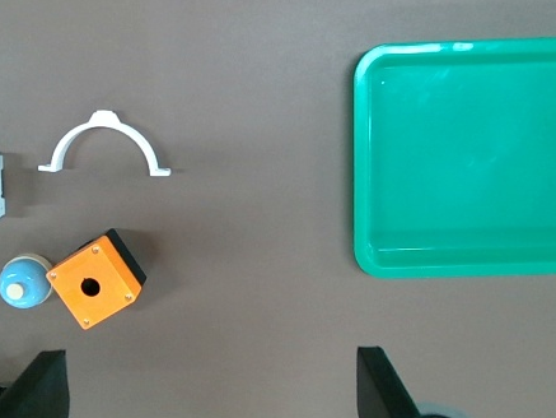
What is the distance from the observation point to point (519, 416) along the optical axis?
669mm

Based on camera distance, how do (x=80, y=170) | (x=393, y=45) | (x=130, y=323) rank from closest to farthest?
(x=393, y=45)
(x=80, y=170)
(x=130, y=323)

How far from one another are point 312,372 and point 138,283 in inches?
9.88

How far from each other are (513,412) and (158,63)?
24.52 inches

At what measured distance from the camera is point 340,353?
639 mm

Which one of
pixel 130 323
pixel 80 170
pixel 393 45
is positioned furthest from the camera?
pixel 130 323

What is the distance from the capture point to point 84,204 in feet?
1.90

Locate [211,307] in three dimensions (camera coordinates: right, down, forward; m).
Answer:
(-0.083, 0.122, 0.618)

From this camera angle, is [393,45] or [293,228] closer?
[393,45]

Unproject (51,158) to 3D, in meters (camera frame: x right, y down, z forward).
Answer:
(-0.269, -0.060, 0.565)

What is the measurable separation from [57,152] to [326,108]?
313 millimetres

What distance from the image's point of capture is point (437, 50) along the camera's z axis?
530mm

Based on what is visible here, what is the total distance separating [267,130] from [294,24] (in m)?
0.12

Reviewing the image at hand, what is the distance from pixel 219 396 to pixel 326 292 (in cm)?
19.8

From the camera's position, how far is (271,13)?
53.5 centimetres

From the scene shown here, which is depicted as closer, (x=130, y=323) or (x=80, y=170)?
(x=80, y=170)

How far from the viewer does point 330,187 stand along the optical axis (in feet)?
1.92

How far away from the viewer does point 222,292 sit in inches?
24.16

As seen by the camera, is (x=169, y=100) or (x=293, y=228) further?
(x=293, y=228)

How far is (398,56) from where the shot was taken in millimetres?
534

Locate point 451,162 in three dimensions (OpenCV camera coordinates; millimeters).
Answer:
(201, -55, 585)

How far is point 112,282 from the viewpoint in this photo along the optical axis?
538 mm

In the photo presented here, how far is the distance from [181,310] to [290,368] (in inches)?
6.24
